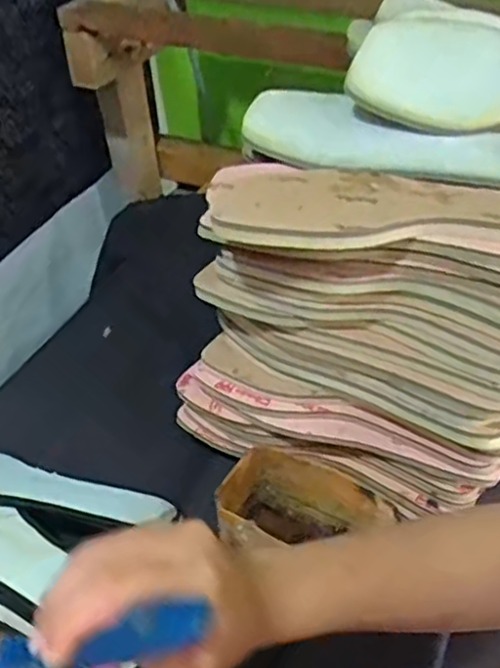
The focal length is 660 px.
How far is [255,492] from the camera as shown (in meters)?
0.518

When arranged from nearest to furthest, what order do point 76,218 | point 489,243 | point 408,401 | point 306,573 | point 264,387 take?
1. point 306,573
2. point 489,243
3. point 408,401
4. point 264,387
5. point 76,218

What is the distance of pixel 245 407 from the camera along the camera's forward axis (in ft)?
1.695

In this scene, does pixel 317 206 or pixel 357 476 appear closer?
pixel 317 206

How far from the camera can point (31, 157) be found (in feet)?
2.990

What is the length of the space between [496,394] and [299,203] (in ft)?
0.567

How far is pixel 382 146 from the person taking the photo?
501mm

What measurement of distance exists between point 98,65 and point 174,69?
0.304 m

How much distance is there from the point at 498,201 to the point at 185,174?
66.5 centimetres

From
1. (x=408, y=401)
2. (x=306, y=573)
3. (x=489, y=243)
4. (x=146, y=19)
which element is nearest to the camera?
(x=306, y=573)

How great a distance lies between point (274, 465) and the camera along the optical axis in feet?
1.630

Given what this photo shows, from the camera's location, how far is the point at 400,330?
44.8cm

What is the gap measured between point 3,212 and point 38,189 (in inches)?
3.09

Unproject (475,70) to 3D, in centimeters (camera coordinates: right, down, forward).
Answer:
(16.1, -18.4, 52.5)

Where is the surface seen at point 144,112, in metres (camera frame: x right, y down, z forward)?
(-0.145, -0.289, 0.950)

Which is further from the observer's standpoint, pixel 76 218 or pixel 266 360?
pixel 76 218

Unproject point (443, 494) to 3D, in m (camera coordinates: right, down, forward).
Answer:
(0.143, 0.119, 0.479)

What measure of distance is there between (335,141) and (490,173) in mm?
116

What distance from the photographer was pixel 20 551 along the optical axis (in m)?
0.441

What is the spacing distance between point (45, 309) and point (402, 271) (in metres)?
0.659

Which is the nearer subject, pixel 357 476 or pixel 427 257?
pixel 427 257

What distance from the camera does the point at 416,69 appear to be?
0.533m

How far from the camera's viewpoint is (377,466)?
500 millimetres
